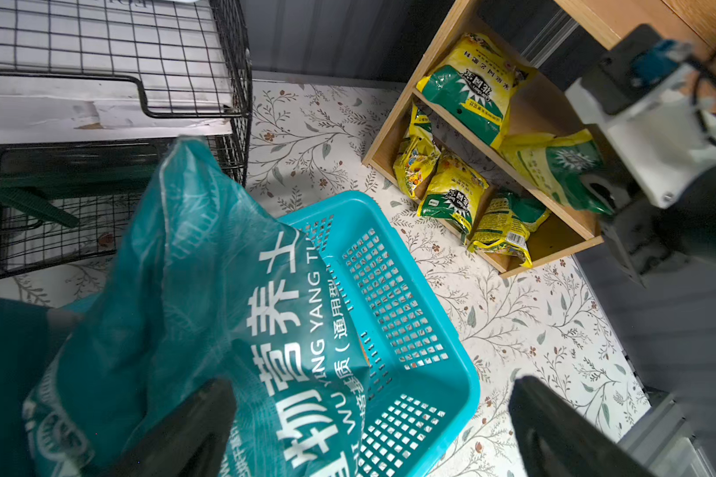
How far is the fingertip position from the teal bag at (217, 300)? A rough figure will do.
Answer: ~92 millimeters.
How far apart are the jaw tips and the teal basket at (422, 395)? A rough figure will do.
Answer: ~293 millimeters.
